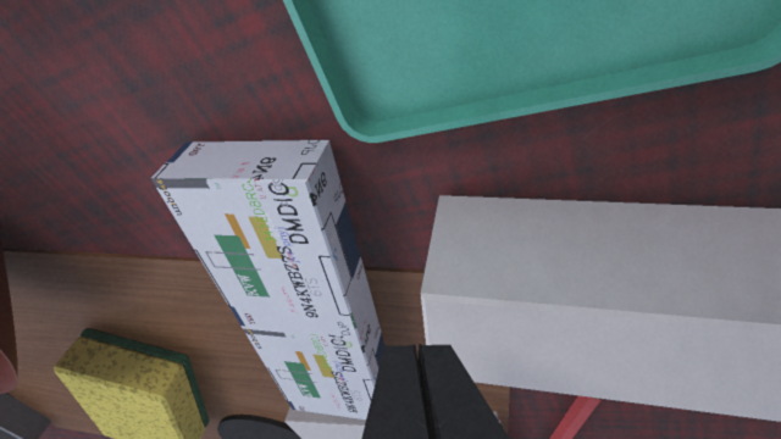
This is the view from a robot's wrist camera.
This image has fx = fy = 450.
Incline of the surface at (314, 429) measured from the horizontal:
1°
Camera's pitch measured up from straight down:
44°
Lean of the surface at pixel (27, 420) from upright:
0°
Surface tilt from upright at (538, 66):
90°
